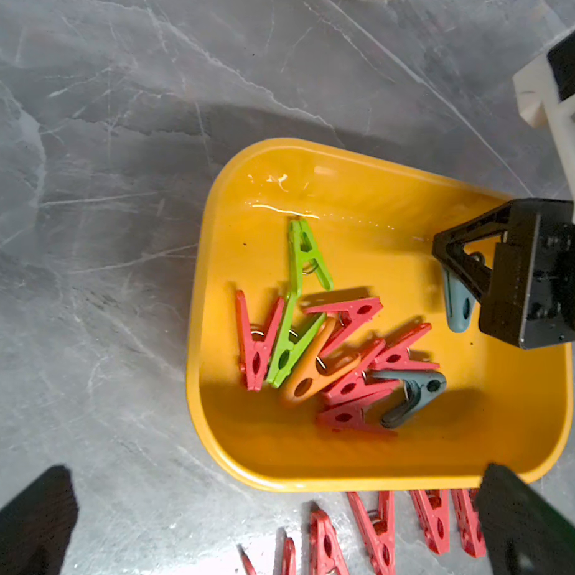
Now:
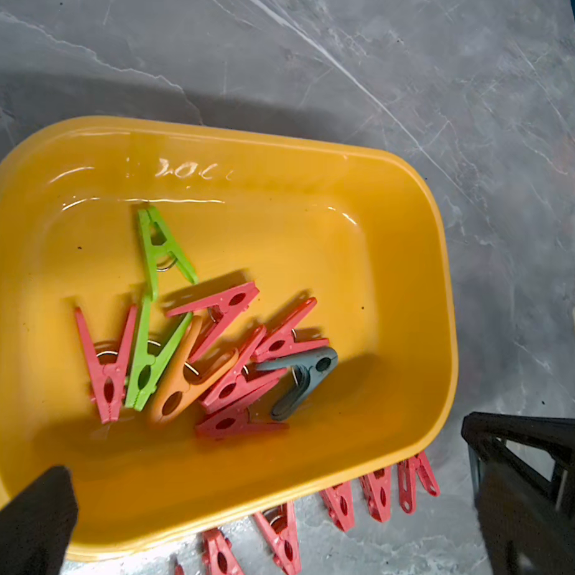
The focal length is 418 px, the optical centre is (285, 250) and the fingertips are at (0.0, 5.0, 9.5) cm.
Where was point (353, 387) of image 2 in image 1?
[457, 416]
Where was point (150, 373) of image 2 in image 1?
[288, 358]
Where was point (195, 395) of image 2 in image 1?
[321, 385]
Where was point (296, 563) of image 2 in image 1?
[391, 570]
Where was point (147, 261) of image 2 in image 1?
[295, 264]
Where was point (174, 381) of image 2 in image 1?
[307, 369]
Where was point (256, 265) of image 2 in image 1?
[381, 285]
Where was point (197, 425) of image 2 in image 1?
[320, 413]
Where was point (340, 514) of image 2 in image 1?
[436, 536]
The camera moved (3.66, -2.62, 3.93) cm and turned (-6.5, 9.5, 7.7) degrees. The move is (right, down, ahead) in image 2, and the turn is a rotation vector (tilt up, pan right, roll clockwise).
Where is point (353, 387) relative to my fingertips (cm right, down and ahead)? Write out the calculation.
Same point in image 1: (457, 416)
Lens distortion: small
With the camera's turn undone = (457, 416) rotated by (6.5, -9.5, -7.7) degrees = (392, 338)
Parallax in y = 338 − 387 = -49 px
Pixels from centre = 338 − 250 = 88 px
Depth = (focal length × move down − pixels from centre × move ahead) ÷ parallax = (418 × (-2.62) − 88 × 3.93) ÷ (-49) = (-1095.16 − 345.84) ÷ (-49) = -1441 ÷ (-49) = 29.4 cm
Right of the camera ≈ 4.8 cm
Down from the camera ≈ 9.0 cm
From the fingertips = (right, down, depth) − fingertips = (4.8, 9.0, 29.4) − (0.0, 5.0, 9.5) = (4.8, 4.0, 19.9) cm
Is that point where the fingertips would close? no
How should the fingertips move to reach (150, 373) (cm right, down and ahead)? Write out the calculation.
Same point in image 1: (288, 358)
Lens distortion: small
With the camera's turn undone = (288, 358) rotated by (6.5, -9.5, -7.7) degrees = (230, 313)
Parallax in x = 230 − 150 = 80 px
Pixels from centre = 230 − 285 = -55 px
Depth = (focal length × move right − pixels from centre × move ahead) ÷ parallax = (418 × 3.66 − (-55) × 3.93) ÷ 80 = (1529.88 − (-216.15)) ÷ 80 = 1746.03 ÷ 80 = 21.8 cm
Right of the camera ≈ -7.0 cm
Down from the camera ≈ 6.0 cm
From the fingertips = (right, down, depth) − fingertips = (-7.0, 6.0, 21.8) − (0.0, 5.0, 9.5) = (-7.0, 1.0, 12.3) cm
Is that point where the fingertips would close? no
